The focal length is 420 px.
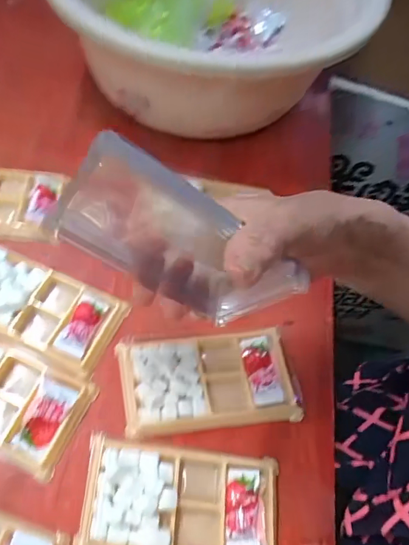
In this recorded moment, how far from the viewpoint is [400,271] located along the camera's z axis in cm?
30.0

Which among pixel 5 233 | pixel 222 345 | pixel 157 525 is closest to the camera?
pixel 157 525

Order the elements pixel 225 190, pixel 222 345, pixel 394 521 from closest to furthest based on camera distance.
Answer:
pixel 394 521 → pixel 222 345 → pixel 225 190

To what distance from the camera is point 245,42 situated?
1.941ft

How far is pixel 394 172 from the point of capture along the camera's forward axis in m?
0.784

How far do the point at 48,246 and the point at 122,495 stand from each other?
0.247 m

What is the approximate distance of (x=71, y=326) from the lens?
12.81 inches

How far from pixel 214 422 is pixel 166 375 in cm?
5.1

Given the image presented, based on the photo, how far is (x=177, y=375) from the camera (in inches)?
12.60

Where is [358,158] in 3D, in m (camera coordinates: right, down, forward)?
(0.242, -0.174, 0.782)

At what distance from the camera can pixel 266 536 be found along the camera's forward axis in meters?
0.269

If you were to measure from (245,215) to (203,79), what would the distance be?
7.46 inches

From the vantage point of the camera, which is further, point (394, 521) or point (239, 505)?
point (239, 505)

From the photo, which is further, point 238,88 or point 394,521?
point 238,88

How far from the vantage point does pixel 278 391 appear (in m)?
0.328

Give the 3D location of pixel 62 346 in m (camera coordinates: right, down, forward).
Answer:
(-0.114, 0.059, 0.317)

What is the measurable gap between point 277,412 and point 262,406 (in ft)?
0.041

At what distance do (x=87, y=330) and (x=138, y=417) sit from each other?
0.273 ft

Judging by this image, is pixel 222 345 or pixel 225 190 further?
pixel 225 190

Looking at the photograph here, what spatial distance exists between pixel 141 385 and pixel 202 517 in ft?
0.342

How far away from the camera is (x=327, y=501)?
0.992 feet

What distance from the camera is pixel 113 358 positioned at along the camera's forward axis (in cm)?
33.8

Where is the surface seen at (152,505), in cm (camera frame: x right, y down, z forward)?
(-3.4, 15.7, 25.7)
